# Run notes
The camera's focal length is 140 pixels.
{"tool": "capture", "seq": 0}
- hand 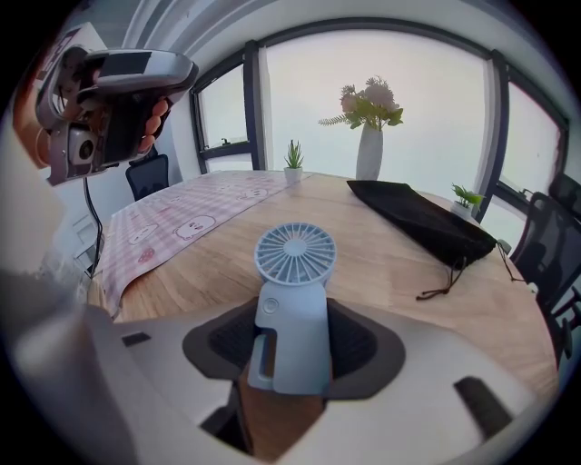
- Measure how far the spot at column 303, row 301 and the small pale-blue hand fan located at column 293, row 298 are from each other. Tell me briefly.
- It comes to 0.6 cm.
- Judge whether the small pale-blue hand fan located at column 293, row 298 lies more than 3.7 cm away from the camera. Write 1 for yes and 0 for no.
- 1
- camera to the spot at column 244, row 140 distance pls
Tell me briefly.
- About 107.9 cm.
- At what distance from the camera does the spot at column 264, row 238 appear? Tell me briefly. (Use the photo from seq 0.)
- It's 11.7 cm away.
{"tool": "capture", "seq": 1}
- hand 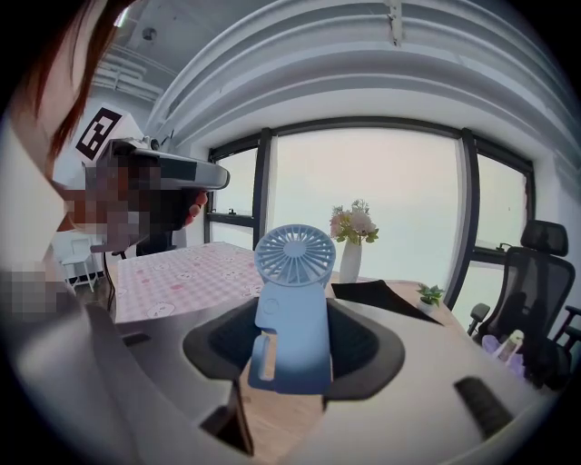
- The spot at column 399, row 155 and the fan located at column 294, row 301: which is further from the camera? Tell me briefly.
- The spot at column 399, row 155 is more distant.
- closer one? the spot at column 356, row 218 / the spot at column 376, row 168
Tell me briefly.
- Closer: the spot at column 356, row 218
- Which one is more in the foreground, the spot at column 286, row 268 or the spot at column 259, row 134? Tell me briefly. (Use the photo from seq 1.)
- The spot at column 286, row 268 sits closer.
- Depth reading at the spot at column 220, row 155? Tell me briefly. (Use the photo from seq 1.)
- 146.3 cm, roughly.
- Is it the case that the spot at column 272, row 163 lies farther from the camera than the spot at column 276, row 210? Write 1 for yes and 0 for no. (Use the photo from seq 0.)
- 1
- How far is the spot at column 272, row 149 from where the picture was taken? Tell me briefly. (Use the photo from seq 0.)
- Roughly 104.8 cm from the viewpoint.
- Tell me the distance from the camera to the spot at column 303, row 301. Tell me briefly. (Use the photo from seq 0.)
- It's about 8.4 cm away.
